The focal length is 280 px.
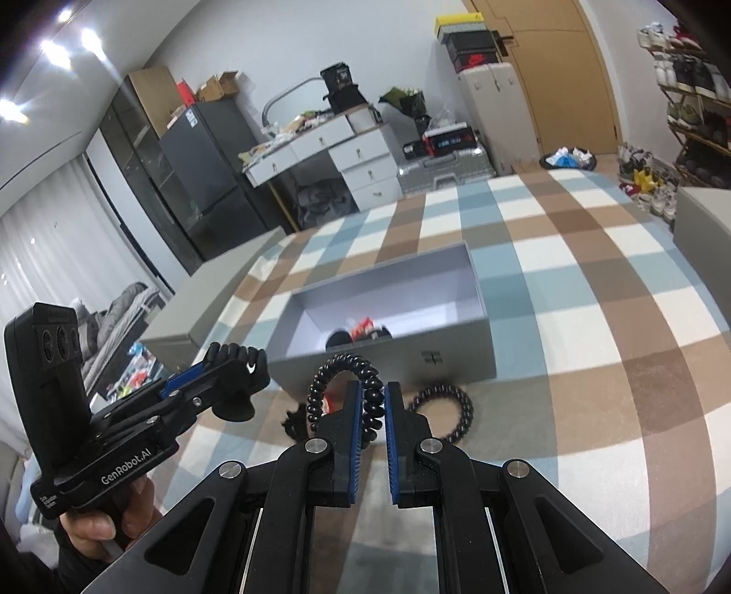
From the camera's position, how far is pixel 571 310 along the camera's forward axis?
0.662 ft

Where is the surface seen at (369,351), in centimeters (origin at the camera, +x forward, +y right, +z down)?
(18.6, -0.3, 2.3)

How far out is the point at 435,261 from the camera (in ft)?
0.793

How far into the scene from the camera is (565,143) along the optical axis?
137.8cm

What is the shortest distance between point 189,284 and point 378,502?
0.808m

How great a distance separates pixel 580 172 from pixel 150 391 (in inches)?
26.41

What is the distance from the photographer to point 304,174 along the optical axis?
1.980 m

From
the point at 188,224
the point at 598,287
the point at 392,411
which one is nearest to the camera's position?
the point at 392,411

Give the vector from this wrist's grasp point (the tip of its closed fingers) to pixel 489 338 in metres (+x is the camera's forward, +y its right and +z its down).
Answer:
(0.037, 0.071, -0.023)

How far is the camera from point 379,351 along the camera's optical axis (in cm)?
18.4

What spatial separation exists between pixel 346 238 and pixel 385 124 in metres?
1.385

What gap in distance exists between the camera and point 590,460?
0.385 feet

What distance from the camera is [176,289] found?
2616 mm

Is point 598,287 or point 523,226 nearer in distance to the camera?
point 598,287

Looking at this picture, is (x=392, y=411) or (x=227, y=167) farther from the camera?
(x=227, y=167)

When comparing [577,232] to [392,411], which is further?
[577,232]

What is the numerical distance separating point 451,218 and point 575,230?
194 millimetres

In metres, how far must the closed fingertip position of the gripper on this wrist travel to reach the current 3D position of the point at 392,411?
0.033

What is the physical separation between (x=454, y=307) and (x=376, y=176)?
1505 millimetres

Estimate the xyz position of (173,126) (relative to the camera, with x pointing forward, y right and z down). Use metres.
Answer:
(1.297, -1.468, -1.391)

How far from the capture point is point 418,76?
134.4 cm

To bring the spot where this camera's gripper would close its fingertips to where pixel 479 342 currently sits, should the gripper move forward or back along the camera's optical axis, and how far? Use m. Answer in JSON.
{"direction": "forward", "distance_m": 0.040}

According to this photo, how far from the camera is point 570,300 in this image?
0.210m

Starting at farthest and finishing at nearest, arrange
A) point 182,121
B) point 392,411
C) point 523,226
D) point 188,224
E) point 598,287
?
point 188,224 > point 182,121 > point 523,226 > point 598,287 > point 392,411

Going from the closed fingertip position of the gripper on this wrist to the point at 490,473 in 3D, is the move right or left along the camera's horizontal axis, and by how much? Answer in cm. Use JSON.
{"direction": "right", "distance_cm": 3.2}

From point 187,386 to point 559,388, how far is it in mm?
237

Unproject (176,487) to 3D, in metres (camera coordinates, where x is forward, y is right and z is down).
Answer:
(0.225, -0.234, 0.201)
